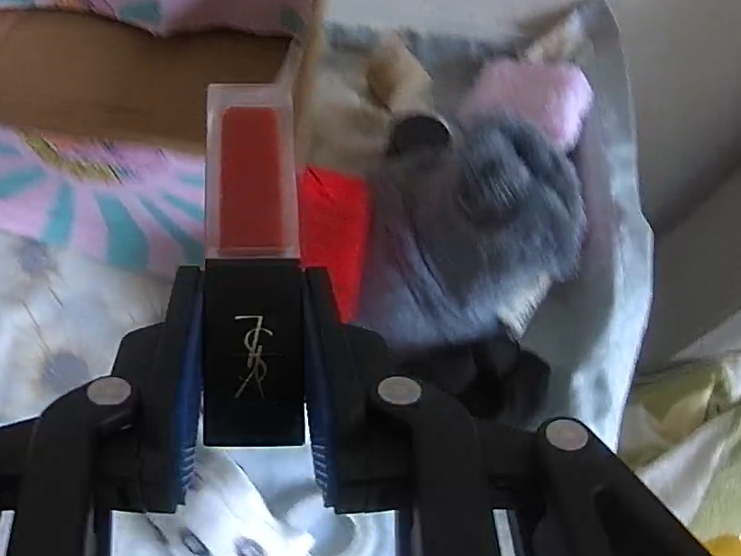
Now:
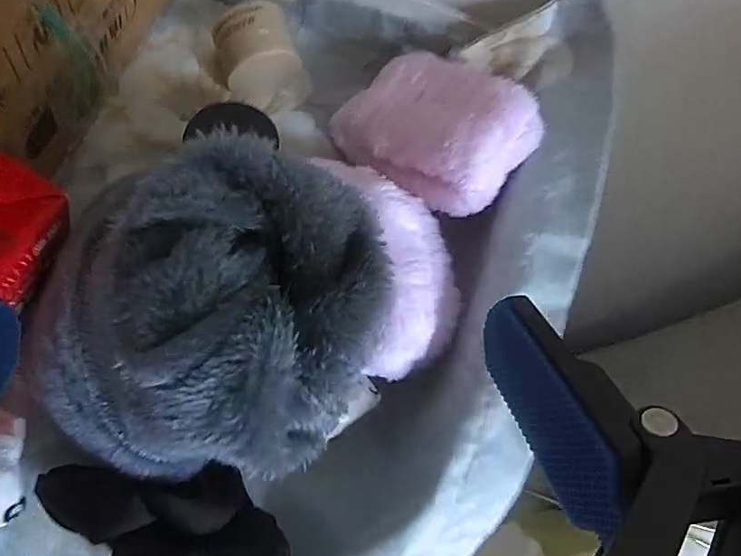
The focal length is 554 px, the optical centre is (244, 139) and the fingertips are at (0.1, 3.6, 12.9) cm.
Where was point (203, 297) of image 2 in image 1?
[523, 190]
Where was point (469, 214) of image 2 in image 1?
[569, 148]
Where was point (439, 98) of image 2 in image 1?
[533, 84]
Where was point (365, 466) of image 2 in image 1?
[558, 319]
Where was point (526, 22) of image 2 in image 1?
[561, 28]
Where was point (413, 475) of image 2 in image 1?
[594, 301]
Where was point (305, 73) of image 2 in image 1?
[430, 89]
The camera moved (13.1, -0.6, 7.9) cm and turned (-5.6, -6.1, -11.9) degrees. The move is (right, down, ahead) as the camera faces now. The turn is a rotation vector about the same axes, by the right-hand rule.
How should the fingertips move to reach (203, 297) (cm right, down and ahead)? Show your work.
In image 1: (523, 190)
Lens distortion: too large to triangulate
Depth by eye ≈ 11.3 cm
Right of the camera = (x - centre x) * depth / focal length = (203 - 244) * 11.3 / 554 = -0.8 cm
Down from the camera = (y - centre y) * depth / focal length = (297 - 139) * 11.3 / 554 = 3.2 cm
Offset = (right, down, depth) - fingertips = (-0.8, 3.2, 11.3) - (0.1, 3.6, 12.9) = (-0.9, -0.4, -1.6) cm
If I closed now, would that point be between the fingertips? yes
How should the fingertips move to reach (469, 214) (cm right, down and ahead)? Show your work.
In image 1: (569, 148)
Lens distortion: too large to triangulate
Depth by eye ≈ 17.9 cm
Right of the camera ≈ 7.8 cm
Down from the camera ≈ 2.6 cm
Offset = (right, down, depth) - fingertips = (7.8, 2.6, 17.9) - (0.1, 3.6, 12.9) = (7.7, -1.0, 5.0) cm
If I closed now, would that point be between the fingertips? no
